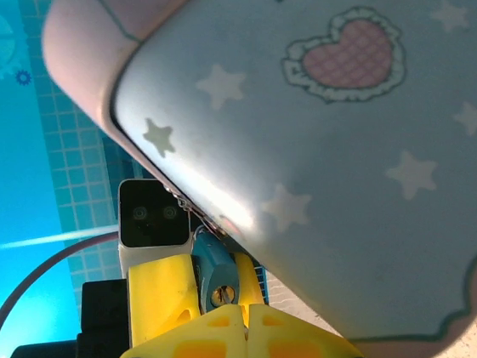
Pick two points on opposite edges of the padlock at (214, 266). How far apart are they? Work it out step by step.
Physical size ≈ 1.6 cm
Edges: (195, 270), (236, 263)
Size in pixels = √((236 − 195)² + (270 − 263)²) = 42 px
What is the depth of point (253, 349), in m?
0.066
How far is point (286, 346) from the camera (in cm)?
7.0
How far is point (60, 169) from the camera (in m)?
0.675
